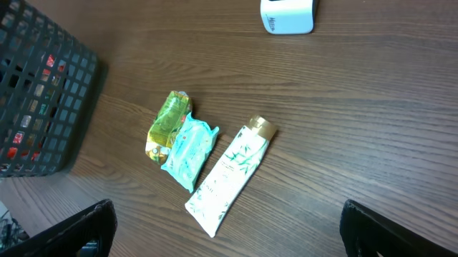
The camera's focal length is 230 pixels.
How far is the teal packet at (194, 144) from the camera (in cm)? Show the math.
Real size: about 12.0 cm
Endpoints: (176, 180), (205, 123)
Size in the image = sqrt((205 - 176)^2 + (180 - 123)^2) = 64 px
Distance = focal length * real size / size in the image = 230 * 12.0 / 64 = 43.1 cm
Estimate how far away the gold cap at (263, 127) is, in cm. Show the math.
Real size: about 4.5 cm
Endpoints: (249, 119), (274, 134)
Size in the image = sqrt((274 - 249)^2 + (134 - 119)^2) = 29 px
Distance = focal length * real size / size in the image = 230 * 4.5 / 29 = 35.7 cm
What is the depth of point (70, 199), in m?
0.59
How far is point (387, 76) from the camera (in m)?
0.34
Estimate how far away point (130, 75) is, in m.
0.62
